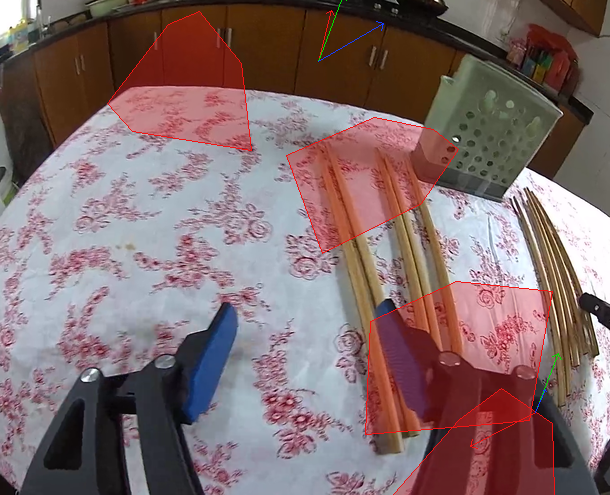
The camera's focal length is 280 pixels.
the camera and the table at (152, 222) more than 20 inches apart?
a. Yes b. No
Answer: b.
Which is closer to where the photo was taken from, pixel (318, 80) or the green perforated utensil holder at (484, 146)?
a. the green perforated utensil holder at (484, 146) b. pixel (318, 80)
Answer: a.
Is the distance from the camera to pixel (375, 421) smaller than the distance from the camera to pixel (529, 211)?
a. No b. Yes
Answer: b.
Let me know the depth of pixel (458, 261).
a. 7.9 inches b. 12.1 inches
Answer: a.
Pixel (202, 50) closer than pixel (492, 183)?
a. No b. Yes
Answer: a.
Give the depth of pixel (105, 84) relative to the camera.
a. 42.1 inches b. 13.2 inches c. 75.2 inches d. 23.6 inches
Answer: a.
